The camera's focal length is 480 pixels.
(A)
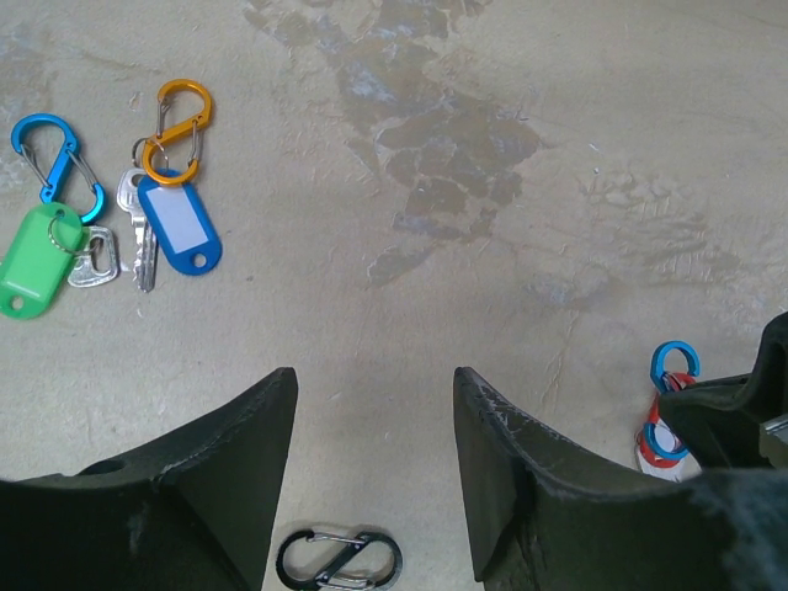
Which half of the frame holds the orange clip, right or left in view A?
Left.
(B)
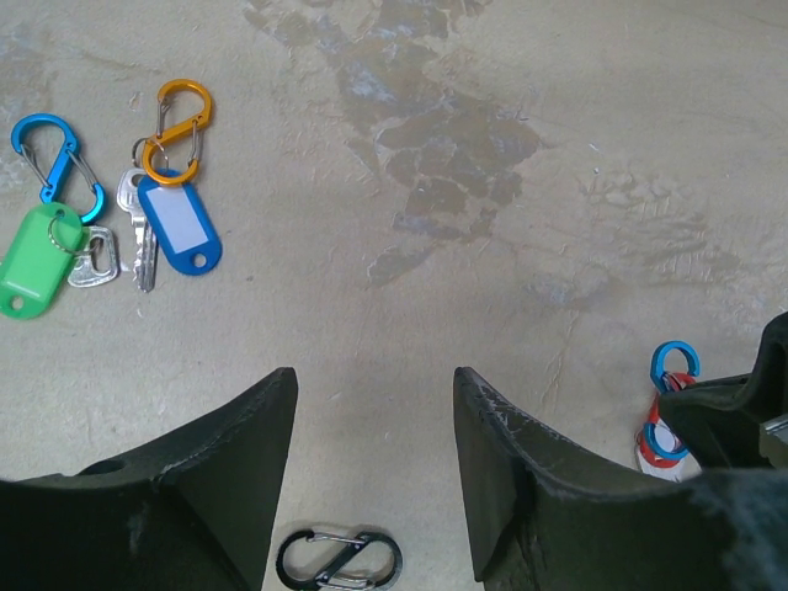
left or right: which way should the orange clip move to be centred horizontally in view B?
Right.
